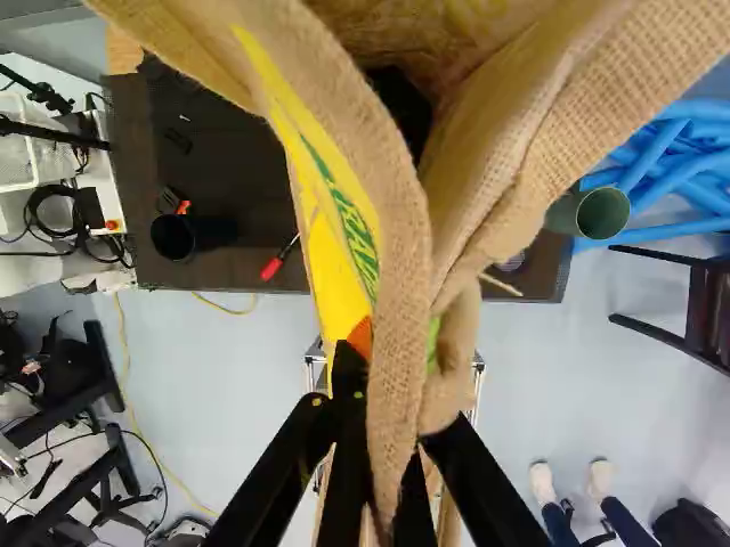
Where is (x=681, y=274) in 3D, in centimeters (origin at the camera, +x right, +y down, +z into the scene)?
(145.7, -4.4, 126.4)

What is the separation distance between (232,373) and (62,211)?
3.439ft

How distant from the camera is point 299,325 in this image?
146.8cm

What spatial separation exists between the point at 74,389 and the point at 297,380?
1.203 metres

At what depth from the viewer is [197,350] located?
60.75 inches

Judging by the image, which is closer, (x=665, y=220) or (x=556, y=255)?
(x=556, y=255)

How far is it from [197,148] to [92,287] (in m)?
0.656

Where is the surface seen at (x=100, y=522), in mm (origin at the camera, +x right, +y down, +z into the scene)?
(-1845, 1609, 1722)

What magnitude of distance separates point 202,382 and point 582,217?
1.907 meters

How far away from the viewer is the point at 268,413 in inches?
63.45

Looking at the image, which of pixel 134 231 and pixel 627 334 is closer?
pixel 134 231

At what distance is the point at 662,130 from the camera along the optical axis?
96.6 cm

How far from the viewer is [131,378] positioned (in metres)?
1.617

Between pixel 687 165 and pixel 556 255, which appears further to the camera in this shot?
pixel 687 165

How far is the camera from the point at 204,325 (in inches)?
59.18

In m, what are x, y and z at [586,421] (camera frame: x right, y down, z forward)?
(1.160, 0.759, 1.482)

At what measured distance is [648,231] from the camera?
104.5cm

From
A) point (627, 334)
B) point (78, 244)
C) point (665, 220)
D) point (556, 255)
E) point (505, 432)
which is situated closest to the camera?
point (556, 255)

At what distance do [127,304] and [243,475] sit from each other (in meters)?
1.266

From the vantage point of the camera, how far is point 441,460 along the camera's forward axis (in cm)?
11.4

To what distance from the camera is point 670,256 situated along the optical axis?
0.977 m

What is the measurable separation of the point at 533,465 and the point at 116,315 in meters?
2.541

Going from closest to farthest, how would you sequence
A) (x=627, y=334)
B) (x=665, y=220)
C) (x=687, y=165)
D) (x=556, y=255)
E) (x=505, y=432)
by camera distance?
(x=556, y=255) < (x=687, y=165) < (x=665, y=220) < (x=627, y=334) < (x=505, y=432)
